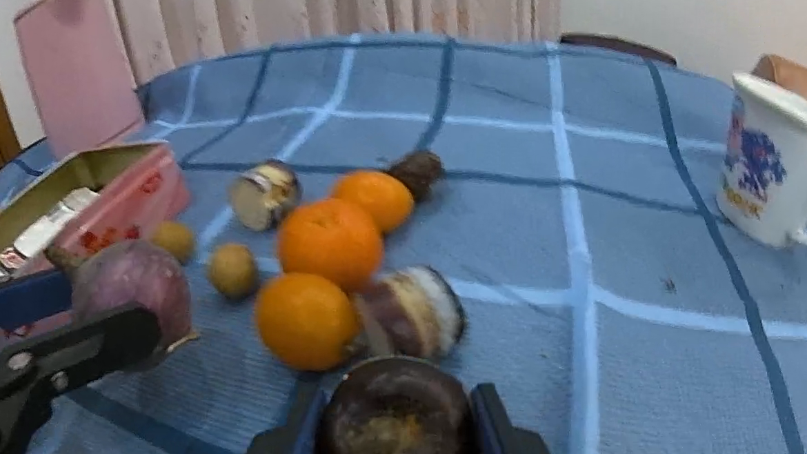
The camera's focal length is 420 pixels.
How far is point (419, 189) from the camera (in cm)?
23.0
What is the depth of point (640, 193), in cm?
24.4
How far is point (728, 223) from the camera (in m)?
0.22
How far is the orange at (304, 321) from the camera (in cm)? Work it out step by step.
Physical size ≈ 3.5 cm
Opposite edges: (285, 363), (325, 278)
Apparent size = √((325 − 285)² + (363 − 278)²) = 94 px
Distance from the camera = focal length × physical size / apparent size = 420 × 3.5 / 94 = 15.6 cm
